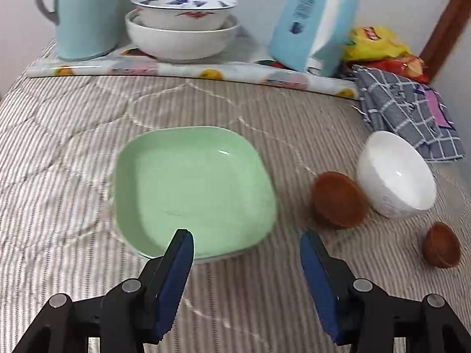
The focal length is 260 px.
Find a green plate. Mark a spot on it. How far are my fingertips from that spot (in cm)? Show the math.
Where the fingertips would meet: pixel (246, 237), depth ≈ 13.1 cm
Green plate: pixel (203, 180), depth ≈ 26.1 cm
Ahead = object depth − fingertip depth = 26.1 − 13.1 = 13.0 cm
Right of the fingertips ≈ -4.4 cm
Down from the fingertips ≈ -2.4 cm
Straight-line distance = √(ahead² + right² + down²) = √(13.0² + (-4.4)² + (-2.4)²) = 13.9 cm
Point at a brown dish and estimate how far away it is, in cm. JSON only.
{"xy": [444, 239], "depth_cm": 28.3}
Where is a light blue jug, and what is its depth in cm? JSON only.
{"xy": [85, 18], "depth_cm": 30.6}
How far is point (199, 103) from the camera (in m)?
0.351
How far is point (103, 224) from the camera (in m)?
0.220
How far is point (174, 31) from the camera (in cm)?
31.0
